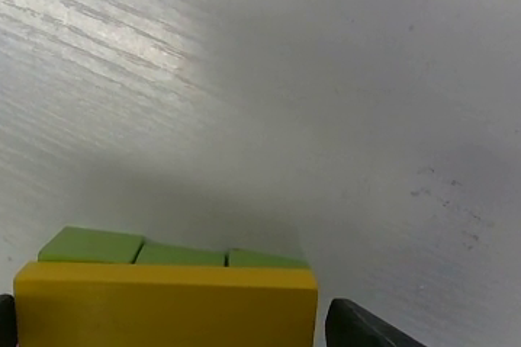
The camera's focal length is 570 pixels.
Of the two upright gridlines in a rule-of-thirds overlay, which one, right or left, is closer to the yellow bar @ (86, 315)? -> left
If a crop mistakenly cut the green block @ (73, 243) out of the photo, which half was removed, right or left? -> left
